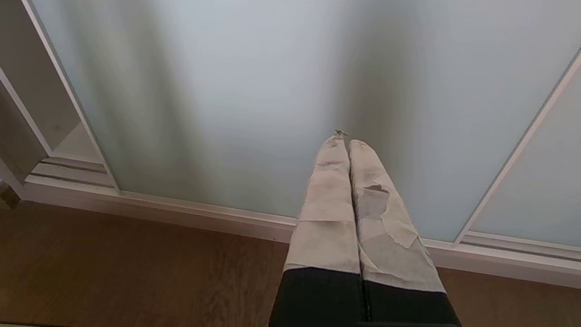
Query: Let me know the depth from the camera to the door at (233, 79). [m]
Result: 0.587 m
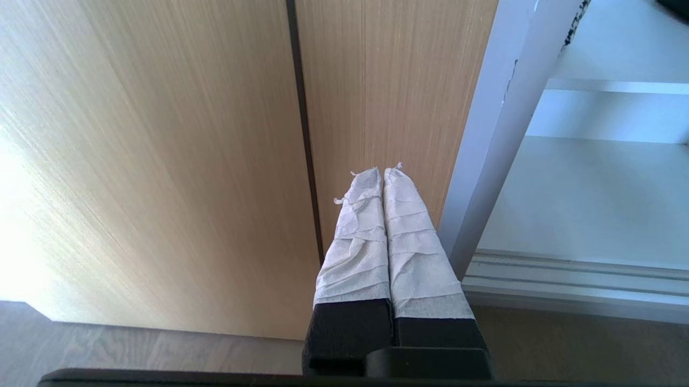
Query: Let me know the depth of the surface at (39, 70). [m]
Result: 0.326 m
